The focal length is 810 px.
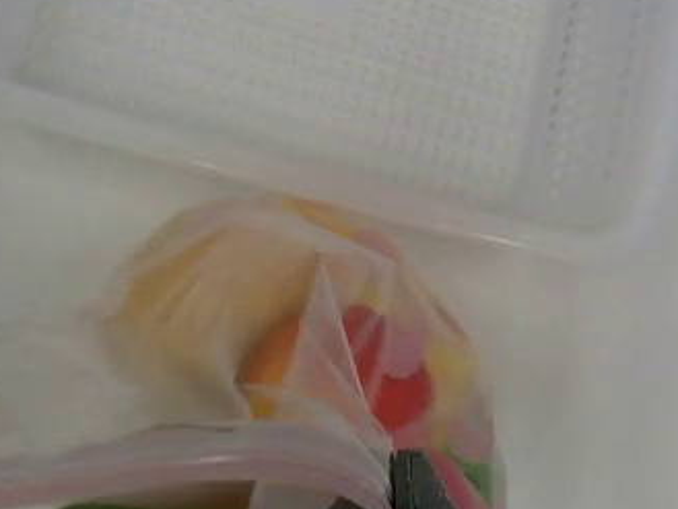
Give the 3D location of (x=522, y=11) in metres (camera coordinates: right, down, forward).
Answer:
(0.106, -0.138, 0.472)

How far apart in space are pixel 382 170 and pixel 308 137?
42 mm

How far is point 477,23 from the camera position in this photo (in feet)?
1.533

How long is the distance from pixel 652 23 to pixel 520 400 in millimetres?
199

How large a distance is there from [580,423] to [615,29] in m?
0.208

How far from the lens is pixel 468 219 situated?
0.337 metres

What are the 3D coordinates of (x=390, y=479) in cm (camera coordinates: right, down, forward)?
(0.8, 3.5, 12.5)

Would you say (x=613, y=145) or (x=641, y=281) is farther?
(x=641, y=281)

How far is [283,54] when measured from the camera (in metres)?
0.446

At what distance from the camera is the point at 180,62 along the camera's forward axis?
0.438 m

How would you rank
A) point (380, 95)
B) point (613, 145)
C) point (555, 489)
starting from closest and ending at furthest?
1. point (613, 145)
2. point (555, 489)
3. point (380, 95)

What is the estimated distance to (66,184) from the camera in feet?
1.376

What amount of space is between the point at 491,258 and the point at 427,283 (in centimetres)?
3.9

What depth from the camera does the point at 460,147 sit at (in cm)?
44.9

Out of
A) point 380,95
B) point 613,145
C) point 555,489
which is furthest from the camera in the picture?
point 380,95

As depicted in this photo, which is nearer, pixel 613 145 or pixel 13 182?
pixel 613 145

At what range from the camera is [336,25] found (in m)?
0.454

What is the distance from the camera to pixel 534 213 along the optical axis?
1.467ft

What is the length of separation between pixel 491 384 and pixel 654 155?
0.145 m

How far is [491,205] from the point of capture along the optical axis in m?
0.444

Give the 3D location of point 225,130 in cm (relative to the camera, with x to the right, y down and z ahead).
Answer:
(-5.7, -6.2, 43.3)

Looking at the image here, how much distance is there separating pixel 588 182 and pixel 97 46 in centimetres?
25.5

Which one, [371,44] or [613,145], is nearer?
[613,145]
